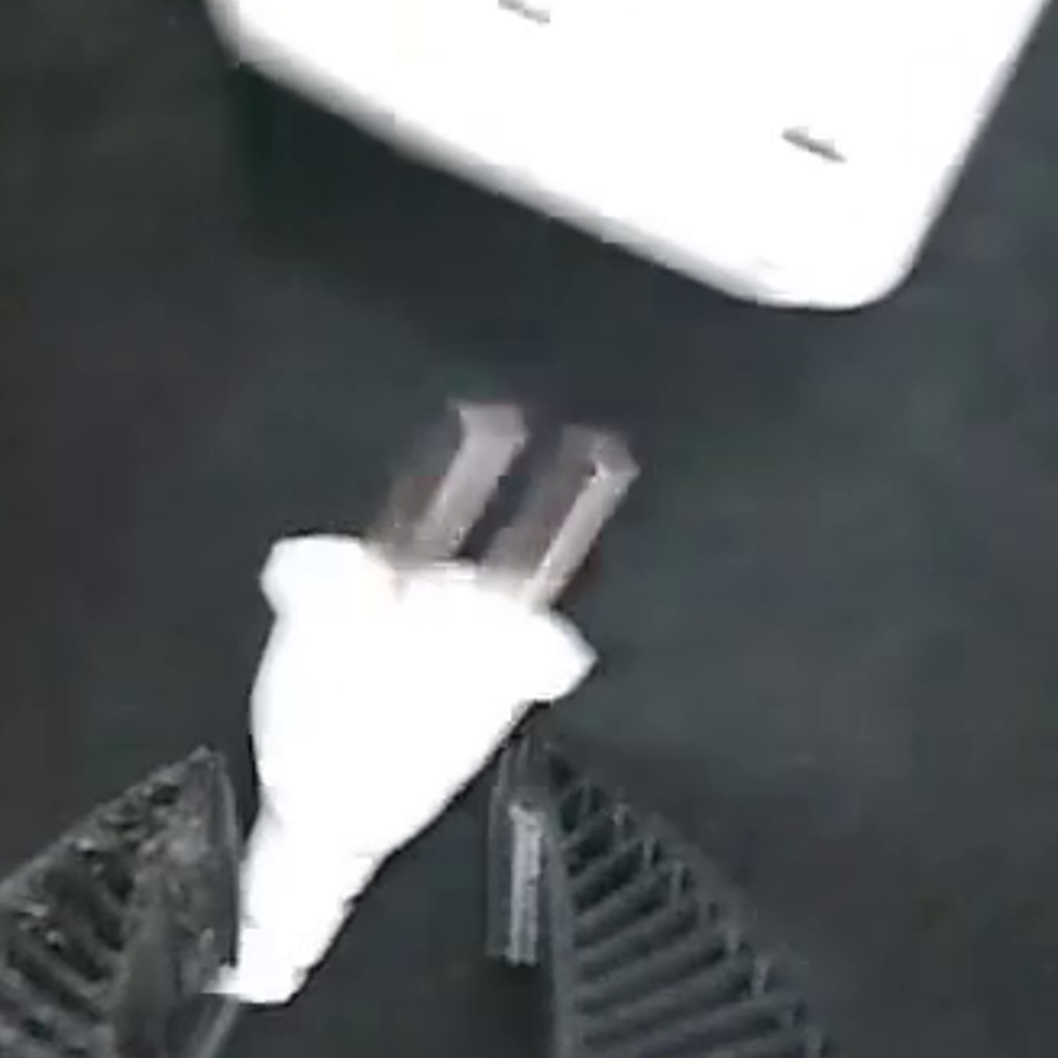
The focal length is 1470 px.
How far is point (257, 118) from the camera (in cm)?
11.4
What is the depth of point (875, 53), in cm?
9.2
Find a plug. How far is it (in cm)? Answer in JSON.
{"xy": [406, 661], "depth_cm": 11.5}
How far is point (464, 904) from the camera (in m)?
0.127
